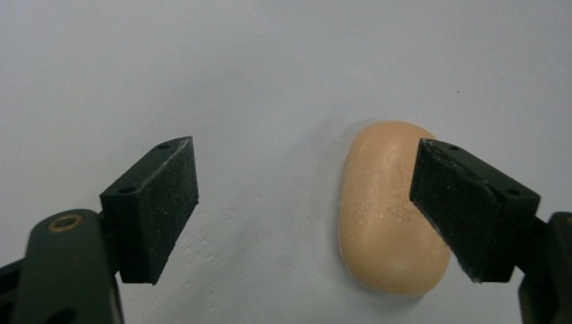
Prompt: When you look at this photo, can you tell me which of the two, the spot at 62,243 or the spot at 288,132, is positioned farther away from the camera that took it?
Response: the spot at 288,132

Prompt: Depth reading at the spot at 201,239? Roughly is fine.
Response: 0.16 m

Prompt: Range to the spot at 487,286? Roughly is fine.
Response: 0.15 m

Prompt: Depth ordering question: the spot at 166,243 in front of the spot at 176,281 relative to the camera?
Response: yes

